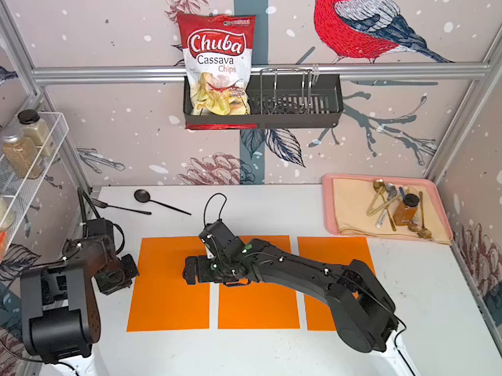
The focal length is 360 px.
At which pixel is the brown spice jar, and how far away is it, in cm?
(19, 152), 76.1 cm
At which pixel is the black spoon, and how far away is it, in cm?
(142, 195), 118.6 cm
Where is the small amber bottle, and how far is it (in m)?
(404, 212), 1.068 m
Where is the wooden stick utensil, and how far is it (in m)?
(422, 225), 1.105 m
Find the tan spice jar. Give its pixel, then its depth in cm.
(33, 126), 81.5 cm
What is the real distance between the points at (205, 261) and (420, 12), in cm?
79.5
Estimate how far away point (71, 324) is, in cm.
51.8
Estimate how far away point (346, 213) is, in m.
1.148
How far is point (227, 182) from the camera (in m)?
1.267
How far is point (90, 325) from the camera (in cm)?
52.5
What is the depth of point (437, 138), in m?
1.174
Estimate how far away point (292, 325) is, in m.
0.920
